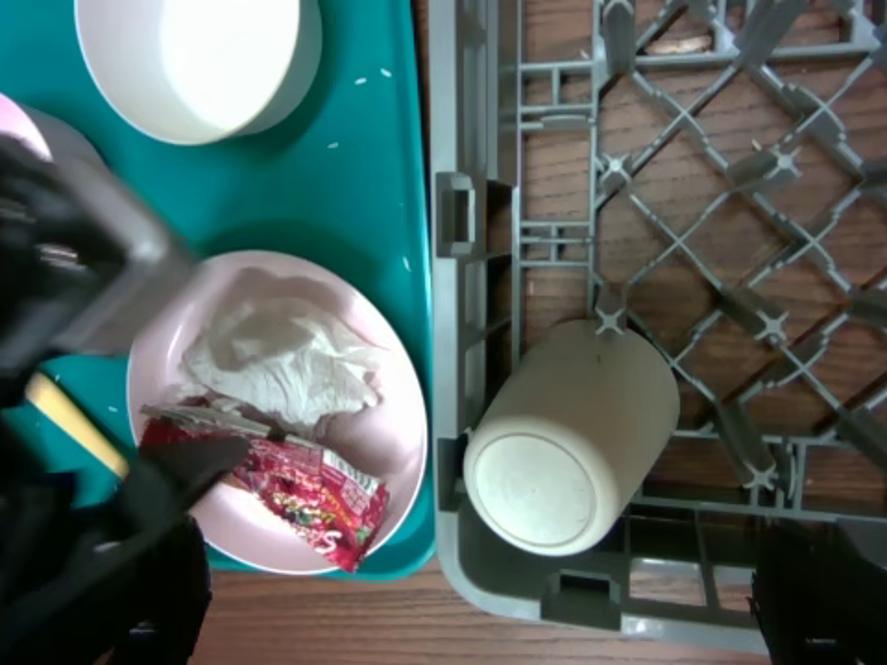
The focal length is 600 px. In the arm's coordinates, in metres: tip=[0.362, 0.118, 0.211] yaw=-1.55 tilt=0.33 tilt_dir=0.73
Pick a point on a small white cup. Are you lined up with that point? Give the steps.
Small white cup: pixel (568, 436)
Spot straight below the gripper: (564, 351)
Gap right in the picture ≈ 0.007 m
Gap up in the picture ≈ -0.019 m
Picture right, in the arm's axes = (cos(yaw), sin(yaw)) = (cos(-1.55), sin(-1.55)) = (0.021, -1.000)
Picture up, in the arm's axes = (-sin(yaw), cos(yaw)) = (1.000, 0.021)
Move = gap right × picture right + gap up × picture up = 0.007 × (0.021, -1.000) + (-0.019) × (1.000, 0.021) = (-0.019, -0.007) m
New position = tip + move = (0.362, 0.118) + (-0.019, -0.007) = (0.343, 0.111) m
Distance to move = √((-0.019)² + (-0.007)²) = 0.02025 m
Lined up (within 0.02 m)? 0.02025 ≥ 0.02, so no
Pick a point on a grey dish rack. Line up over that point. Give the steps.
Grey dish rack: pixel (817, 185)
Spot straight below the gripper: (564, 351)
Gap right in the picture ≈ 0.104 m
Gap up in the picture ≈ 0.068 m
Picture right, in the arm's axes = (cos(yaw), sin(yaw)) = (cos(-1.55), sin(-1.55)) = (0.021, -1.000)
Picture up, in the arm's axes = (-sin(yaw), cos(yaw)) = (1.000, 0.021)
Move = gap right × picture right + gap up × picture up = 0.104 × (0.021, -1.000) + 0.068 × (1.000, 0.021) = (0.070, -0.103) m
New position = tip + move = (0.362, 0.118) + (0.070, -0.103) = (0.432, 0.015) m
Distance to move = √(0.070² + (-0.103)²) = 0.125 m
Lined up before the move (within 0.02 m)? 0.125 ≥ 0.02, so no
